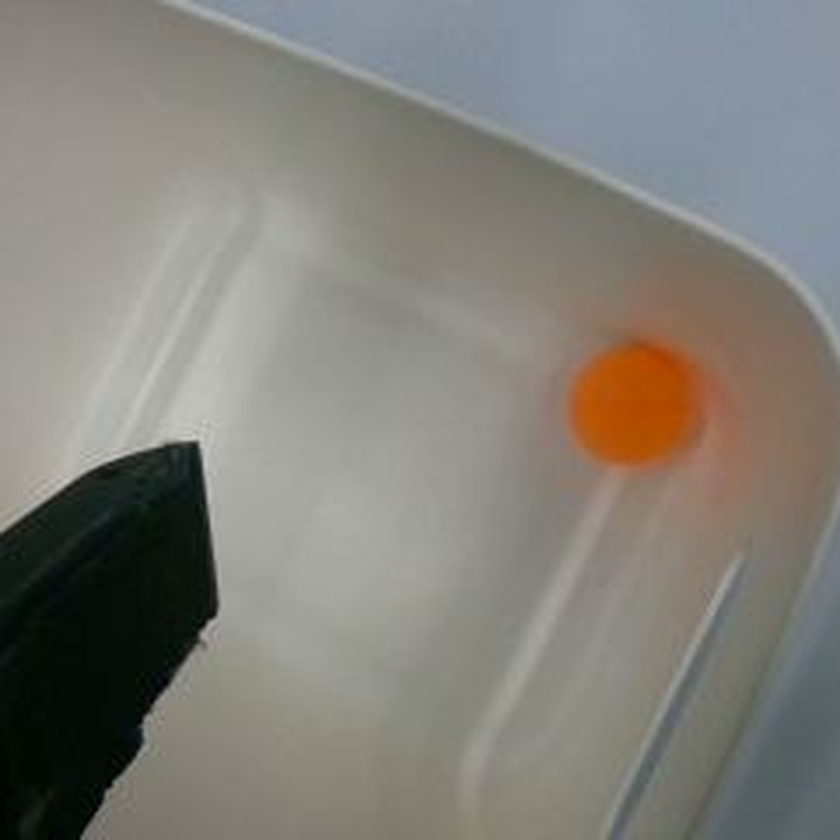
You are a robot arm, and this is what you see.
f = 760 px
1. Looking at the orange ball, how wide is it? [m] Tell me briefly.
I'd estimate 0.044 m.
